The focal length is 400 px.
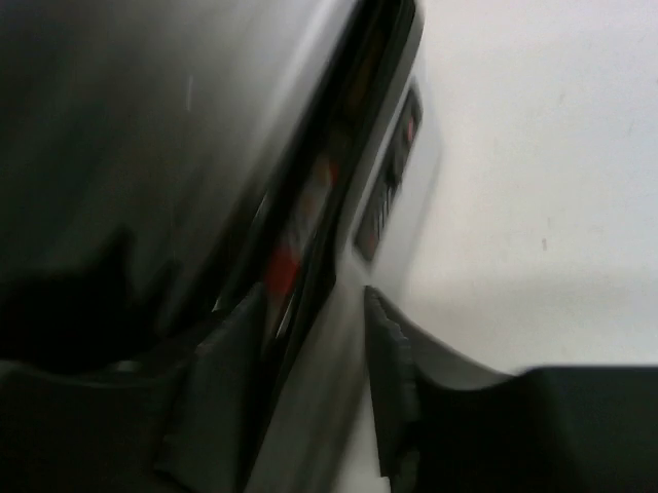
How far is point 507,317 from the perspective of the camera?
21.4 cm

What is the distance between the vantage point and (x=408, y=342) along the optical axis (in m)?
0.093

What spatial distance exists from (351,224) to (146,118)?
94 millimetres

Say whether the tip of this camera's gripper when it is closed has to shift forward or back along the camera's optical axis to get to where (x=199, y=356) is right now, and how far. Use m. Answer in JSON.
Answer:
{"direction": "back", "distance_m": 0.066}

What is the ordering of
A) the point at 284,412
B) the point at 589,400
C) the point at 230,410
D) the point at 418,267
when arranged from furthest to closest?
the point at 418,267 > the point at 284,412 > the point at 230,410 > the point at 589,400

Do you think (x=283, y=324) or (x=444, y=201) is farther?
(x=444, y=201)

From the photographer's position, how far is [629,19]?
10.32 inches

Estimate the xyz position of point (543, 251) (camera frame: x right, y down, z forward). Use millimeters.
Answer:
(118, -1, 221)

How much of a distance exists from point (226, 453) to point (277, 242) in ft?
0.249

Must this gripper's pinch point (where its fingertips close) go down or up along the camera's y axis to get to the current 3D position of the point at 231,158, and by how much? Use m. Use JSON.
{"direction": "up", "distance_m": 0.049}

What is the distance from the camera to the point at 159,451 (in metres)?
0.064

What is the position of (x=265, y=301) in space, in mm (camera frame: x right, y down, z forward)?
(-23, 18, 147)

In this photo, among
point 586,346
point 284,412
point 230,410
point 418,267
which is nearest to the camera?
point 230,410

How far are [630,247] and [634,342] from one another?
50mm

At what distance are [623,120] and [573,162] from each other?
38mm

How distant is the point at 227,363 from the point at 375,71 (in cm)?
13.6

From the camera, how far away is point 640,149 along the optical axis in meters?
0.222

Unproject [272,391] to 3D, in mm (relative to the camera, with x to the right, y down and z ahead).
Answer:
(-21, 51, 147)

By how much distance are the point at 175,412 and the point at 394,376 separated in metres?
0.046

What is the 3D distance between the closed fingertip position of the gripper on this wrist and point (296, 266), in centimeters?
1.7

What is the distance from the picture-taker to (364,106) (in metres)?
0.173

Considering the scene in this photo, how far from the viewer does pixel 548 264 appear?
0.217m

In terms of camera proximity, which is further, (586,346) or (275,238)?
(586,346)

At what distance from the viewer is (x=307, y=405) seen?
0.541ft

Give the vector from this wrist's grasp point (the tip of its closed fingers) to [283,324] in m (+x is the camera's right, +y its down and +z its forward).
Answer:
(-0.011, 0.011, 0.005)

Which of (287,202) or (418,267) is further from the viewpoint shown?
(418,267)

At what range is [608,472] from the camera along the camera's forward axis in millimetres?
29
